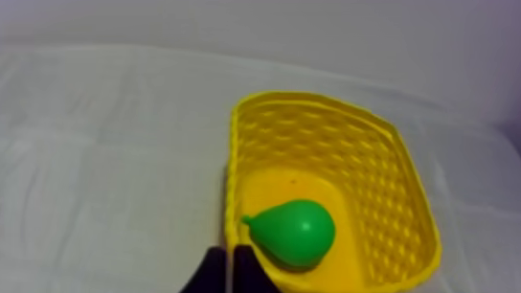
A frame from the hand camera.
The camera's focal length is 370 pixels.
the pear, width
7.0 cm

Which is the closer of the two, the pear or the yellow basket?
the pear

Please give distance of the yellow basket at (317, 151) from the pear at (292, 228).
12.4 cm

